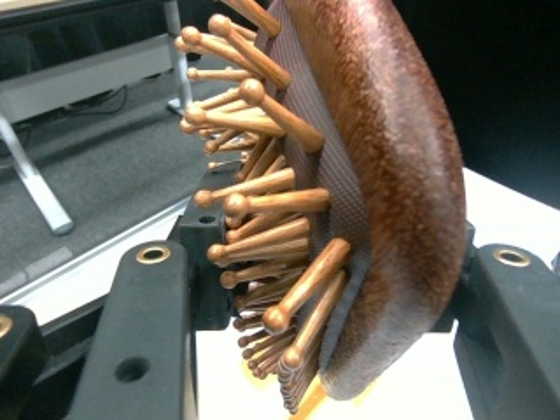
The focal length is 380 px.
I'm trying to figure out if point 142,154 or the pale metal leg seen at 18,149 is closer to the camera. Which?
the pale metal leg seen at 18,149
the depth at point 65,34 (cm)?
162.3 cm
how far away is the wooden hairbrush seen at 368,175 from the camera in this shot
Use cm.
6.2 cm
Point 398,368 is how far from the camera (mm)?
351 mm
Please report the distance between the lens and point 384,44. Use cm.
6.0 cm
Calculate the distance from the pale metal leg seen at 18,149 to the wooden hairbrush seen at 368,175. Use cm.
165.7 cm
